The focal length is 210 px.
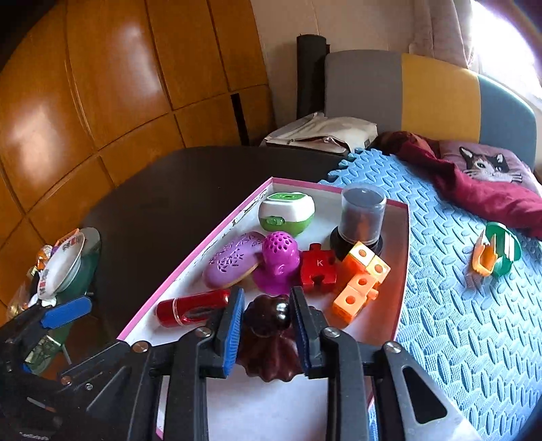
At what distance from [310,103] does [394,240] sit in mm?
996

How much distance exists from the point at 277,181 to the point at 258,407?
0.26m

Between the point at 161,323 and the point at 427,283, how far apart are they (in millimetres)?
252

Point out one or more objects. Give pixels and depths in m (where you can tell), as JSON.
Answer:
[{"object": "white dish", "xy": [64, 268]}, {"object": "green-white pod", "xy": [286, 212], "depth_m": 0.190}, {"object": "dark red cloth", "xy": [481, 190]}, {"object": "clear-capped jar", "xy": [362, 217]}, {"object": "red tube", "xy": [191, 307], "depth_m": 0.156}, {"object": "pink-edged white tray", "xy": [190, 268], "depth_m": 0.196}]

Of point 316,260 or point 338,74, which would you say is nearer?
point 316,260

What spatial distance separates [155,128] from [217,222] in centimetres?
70.7

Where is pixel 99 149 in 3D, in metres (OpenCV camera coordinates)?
(-0.625, -0.329, 0.539)

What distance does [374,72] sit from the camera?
1.942ft

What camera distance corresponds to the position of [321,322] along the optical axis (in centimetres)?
8.7

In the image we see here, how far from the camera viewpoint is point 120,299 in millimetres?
240

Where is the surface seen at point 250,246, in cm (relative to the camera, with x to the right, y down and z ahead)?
(-1.4, 0.9, 19.3)

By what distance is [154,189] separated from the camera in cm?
49.6

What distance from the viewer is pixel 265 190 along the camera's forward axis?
0.27 meters

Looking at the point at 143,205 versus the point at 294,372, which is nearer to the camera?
the point at 294,372

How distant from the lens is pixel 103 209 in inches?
19.98

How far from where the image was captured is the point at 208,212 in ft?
1.14

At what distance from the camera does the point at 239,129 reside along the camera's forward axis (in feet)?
3.59

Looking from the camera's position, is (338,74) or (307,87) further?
(307,87)
